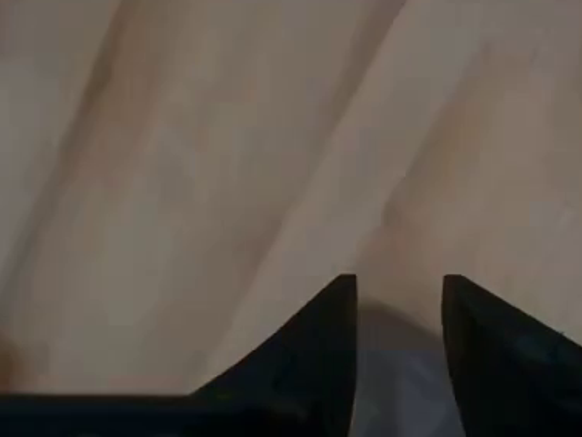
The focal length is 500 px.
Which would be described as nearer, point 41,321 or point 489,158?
point 489,158

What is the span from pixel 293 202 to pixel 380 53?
0.097 metres

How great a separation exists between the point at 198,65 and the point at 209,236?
0.098m

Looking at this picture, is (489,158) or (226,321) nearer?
(489,158)

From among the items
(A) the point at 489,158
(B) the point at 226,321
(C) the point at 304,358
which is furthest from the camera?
(B) the point at 226,321

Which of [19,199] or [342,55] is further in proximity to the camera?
[19,199]

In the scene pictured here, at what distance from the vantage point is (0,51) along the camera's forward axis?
31.2 cm

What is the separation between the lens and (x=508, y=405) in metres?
0.068

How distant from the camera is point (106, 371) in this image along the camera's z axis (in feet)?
1.126

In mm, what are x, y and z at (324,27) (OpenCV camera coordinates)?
(18, -104, 271)

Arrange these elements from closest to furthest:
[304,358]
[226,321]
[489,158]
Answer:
[304,358] → [489,158] → [226,321]

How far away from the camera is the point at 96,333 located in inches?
13.33

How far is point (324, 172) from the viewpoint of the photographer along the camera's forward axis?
28.7cm

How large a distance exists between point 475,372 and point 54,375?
0.337 metres

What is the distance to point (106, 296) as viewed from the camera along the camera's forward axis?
33.2 cm

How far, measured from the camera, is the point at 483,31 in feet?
0.833

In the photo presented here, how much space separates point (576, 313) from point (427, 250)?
9.5cm

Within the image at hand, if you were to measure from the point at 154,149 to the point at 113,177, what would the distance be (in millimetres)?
31

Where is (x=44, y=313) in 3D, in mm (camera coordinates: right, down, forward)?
(-156, 61, 343)

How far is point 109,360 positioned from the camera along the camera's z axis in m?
0.341

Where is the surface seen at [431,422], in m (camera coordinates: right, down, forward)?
(0.087, 0.127, 0.304)

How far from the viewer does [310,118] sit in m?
0.282

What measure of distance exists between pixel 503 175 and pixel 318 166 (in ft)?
0.344
